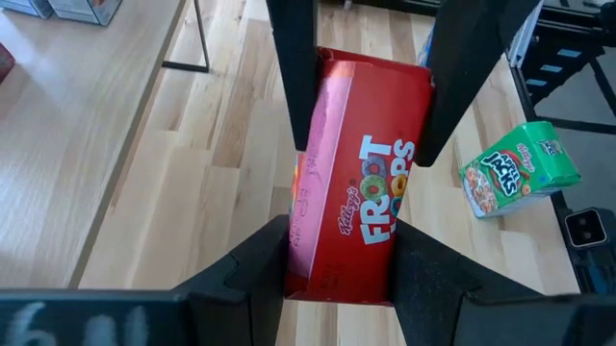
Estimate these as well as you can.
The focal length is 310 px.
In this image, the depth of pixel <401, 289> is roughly 8.5 cm.
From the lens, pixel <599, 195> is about 159.6 cm away.
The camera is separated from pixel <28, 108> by 24.0 cm.
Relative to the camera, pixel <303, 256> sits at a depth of 8.3 cm.
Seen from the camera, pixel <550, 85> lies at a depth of 73.9 cm.
